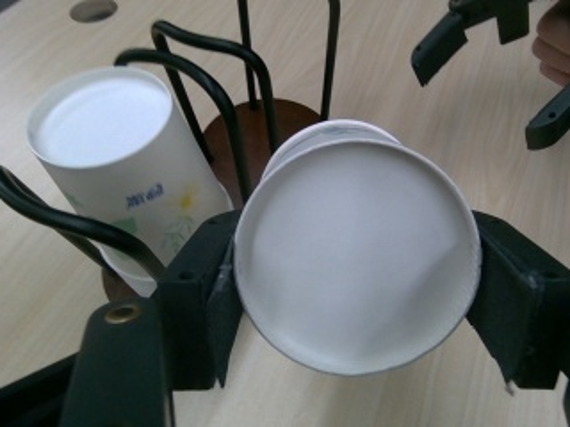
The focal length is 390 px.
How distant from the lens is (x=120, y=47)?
0.394 meters

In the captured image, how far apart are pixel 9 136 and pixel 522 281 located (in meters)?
0.386

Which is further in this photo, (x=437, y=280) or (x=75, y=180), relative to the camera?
(x=75, y=180)

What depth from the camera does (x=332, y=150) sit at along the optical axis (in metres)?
0.077

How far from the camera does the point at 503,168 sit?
29.4 cm

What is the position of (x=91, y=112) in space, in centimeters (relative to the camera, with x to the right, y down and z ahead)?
(-7.5, -3.9, 15.6)

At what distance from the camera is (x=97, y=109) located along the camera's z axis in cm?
15.6

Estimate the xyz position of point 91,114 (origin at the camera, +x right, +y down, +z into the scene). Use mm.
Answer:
(-75, -38, 155)

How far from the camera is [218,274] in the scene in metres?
0.080

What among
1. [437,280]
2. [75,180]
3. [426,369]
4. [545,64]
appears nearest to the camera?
[437,280]

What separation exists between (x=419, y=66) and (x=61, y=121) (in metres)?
0.185

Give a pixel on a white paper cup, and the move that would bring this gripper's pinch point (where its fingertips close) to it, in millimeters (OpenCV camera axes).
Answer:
(357, 255), offset (-3, 2, -30)

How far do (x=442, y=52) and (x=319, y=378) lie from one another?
0.205 metres

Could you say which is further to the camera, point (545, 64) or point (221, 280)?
point (545, 64)

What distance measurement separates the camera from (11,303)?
0.839ft

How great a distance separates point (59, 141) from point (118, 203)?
0.100 feet

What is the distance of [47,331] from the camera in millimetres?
244

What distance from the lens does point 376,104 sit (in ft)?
1.107
